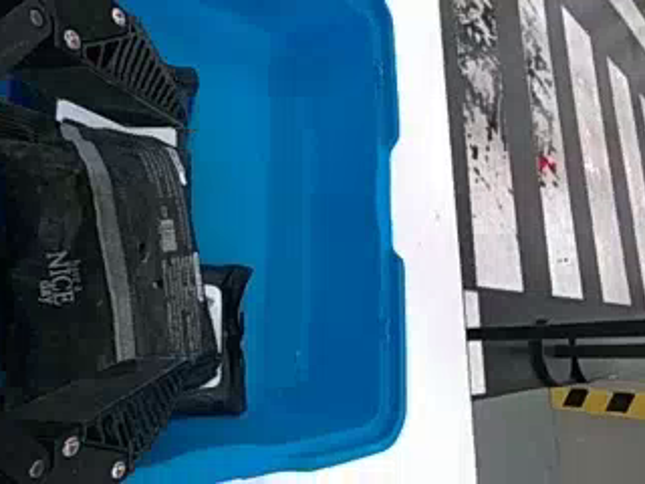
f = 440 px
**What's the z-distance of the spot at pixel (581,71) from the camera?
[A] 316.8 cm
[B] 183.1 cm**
[A] 316.8 cm

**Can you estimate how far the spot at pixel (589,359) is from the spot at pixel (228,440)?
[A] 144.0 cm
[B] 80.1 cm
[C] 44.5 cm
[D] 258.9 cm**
[D] 258.9 cm

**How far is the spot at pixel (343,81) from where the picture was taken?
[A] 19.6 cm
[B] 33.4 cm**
[B] 33.4 cm

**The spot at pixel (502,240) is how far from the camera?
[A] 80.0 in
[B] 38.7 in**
[A] 80.0 in

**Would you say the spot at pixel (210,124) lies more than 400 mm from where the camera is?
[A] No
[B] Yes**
[A] No

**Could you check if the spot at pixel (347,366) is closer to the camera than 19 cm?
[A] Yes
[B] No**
[B] No

